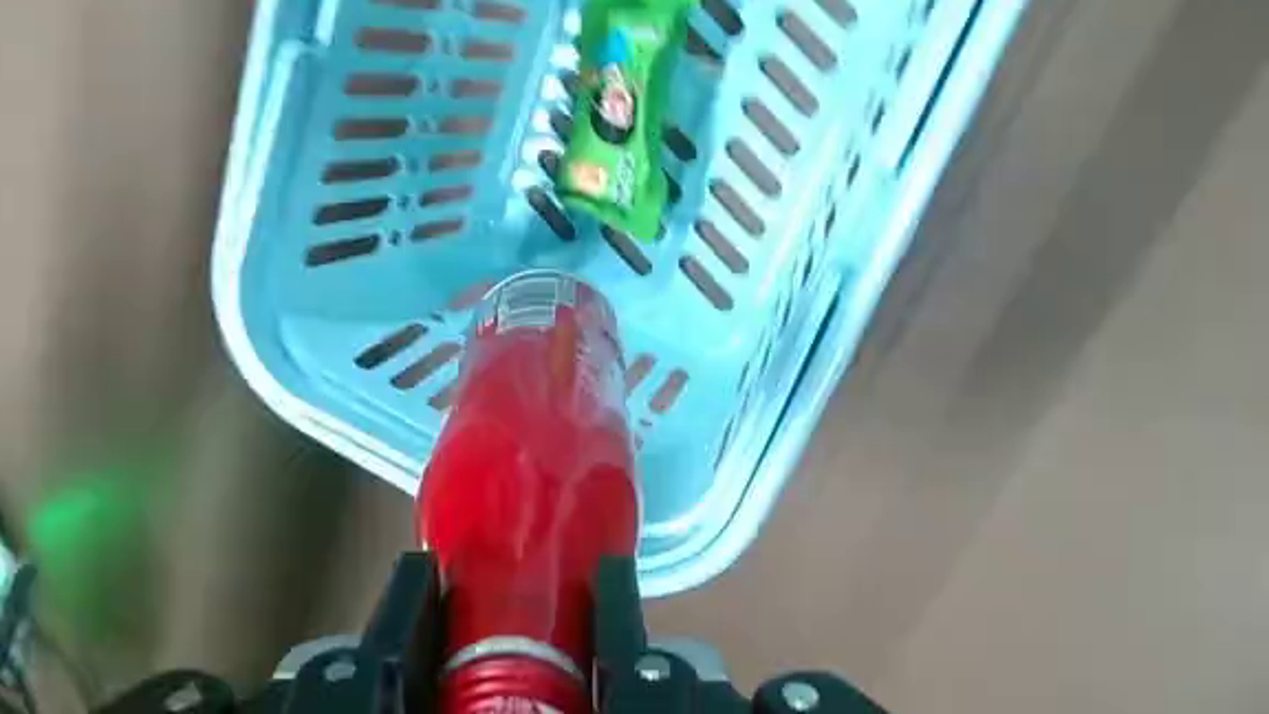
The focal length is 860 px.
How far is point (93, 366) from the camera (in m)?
0.65
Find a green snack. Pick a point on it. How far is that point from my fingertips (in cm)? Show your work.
Where the fingertips would meet: pixel (520, 593), depth ≈ 15.6 cm
Green snack: pixel (611, 175), depth ≈ 42.0 cm
Forward = object depth − fingertip depth = 42.0 − 15.6 = 26.4 cm
Right of the fingertips ≈ 3.0 cm
Down from the fingertips ≈ -11.3 cm
Distance = √(forward² + right² + down²) = √(26.4² + 3.0² + (-11.3)²) = 28.9 cm
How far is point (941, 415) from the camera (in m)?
0.43
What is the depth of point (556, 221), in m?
0.48
